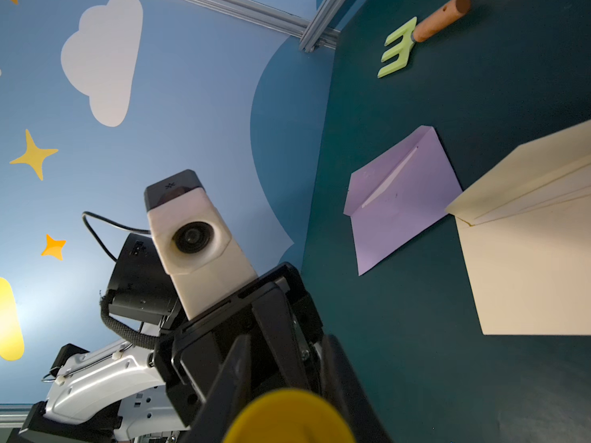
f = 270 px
Which is nearer to us in this shot, pixel [79, 59] or pixel [456, 331]? Tell me briefly.

Pixel [456, 331] is nearer.

Can you tell how far pixel [287, 237] is from the camera? (in metres) Tell me briefly.

About 0.742 meters.

What depth does the camera see pixel [414, 192] at? (in metres) Tell me briefly.

Depth: 0.368 meters.

How far does pixel [499, 37] lie from the point of view of this shot? (in metres) Tell me briefly.

It's roughly 0.281 meters from the lens.

Not the pixel distance, the real one: how far is pixel [79, 59] from pixel [456, 331]? (in metres) Tell me briefly.

approx 0.853 meters

